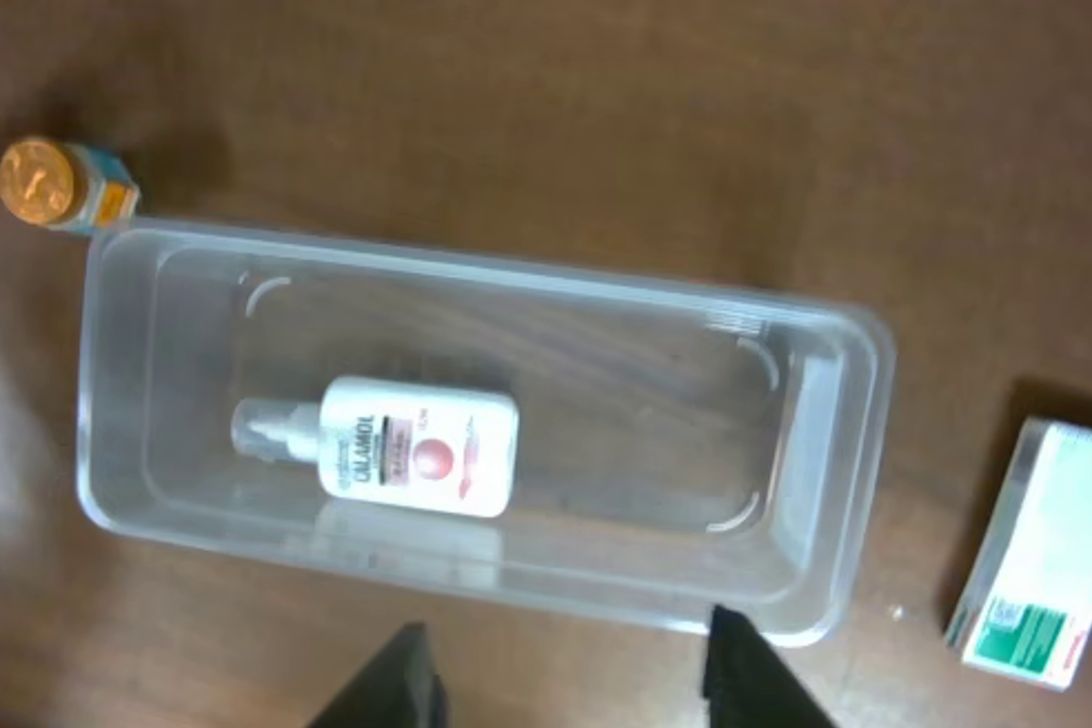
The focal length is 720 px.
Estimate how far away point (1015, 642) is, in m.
0.343
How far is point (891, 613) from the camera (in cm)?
37.4
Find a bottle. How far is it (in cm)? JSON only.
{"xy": [400, 445], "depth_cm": 35.6}
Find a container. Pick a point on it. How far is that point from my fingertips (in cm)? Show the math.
Where the fingertips would meet: pixel (538, 661), depth ≈ 9.5 cm
Container: pixel (826, 511), depth ≈ 28.9 cm
Forward = object depth − fingertip depth = 28.9 − 9.5 = 19.4 cm
Right of the fingertips ≈ 11.6 cm
Down from the fingertips ≈ 1.1 cm
Distance = √(forward² + right² + down²) = √(19.4² + 11.6² + 1.1²) = 22.6 cm
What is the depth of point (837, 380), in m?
0.300
